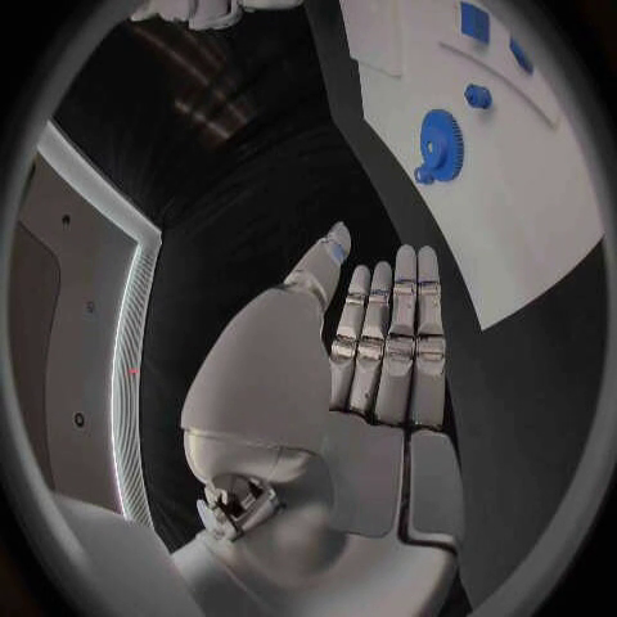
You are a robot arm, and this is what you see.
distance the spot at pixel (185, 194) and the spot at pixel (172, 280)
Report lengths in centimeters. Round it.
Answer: 70 centimetres.
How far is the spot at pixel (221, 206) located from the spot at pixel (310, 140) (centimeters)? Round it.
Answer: 79 centimetres.
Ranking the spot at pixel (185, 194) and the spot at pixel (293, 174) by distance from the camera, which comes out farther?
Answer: The spot at pixel (185, 194).
